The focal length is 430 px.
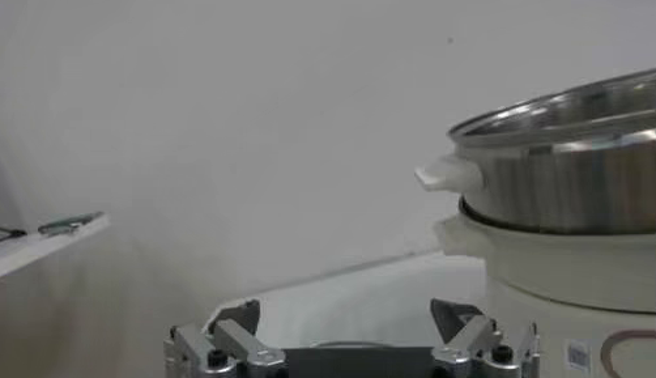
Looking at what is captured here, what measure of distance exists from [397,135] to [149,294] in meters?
0.528

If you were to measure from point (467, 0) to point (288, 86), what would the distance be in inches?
11.67

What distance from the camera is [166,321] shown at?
0.785 m

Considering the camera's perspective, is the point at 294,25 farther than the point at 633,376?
Yes

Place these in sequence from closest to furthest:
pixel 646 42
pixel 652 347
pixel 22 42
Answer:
pixel 652 347 → pixel 646 42 → pixel 22 42

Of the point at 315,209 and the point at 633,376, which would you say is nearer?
the point at 633,376

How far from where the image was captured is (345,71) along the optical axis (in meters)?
0.677

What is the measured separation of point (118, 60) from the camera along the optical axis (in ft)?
2.296

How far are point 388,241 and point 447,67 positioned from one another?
11.50 inches

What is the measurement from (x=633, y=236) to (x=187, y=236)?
657 millimetres

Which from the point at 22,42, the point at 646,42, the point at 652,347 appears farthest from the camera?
the point at 22,42

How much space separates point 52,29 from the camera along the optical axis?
2.288 ft

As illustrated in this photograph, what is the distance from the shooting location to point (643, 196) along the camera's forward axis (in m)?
0.250

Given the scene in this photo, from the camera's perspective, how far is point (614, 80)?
47.5 cm

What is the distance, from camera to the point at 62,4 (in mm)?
688

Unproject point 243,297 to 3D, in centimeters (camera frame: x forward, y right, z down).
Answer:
(76.3, -15.2, 19.5)

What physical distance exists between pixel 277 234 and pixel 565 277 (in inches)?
19.96

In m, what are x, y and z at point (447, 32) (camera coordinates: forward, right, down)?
(0.655, 0.180, -0.235)

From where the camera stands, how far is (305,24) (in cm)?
66.8

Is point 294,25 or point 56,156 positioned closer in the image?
point 294,25

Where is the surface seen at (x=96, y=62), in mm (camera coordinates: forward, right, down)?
(703, -380, -207)

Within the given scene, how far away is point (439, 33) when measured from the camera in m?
0.656

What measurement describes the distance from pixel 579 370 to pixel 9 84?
0.886 m
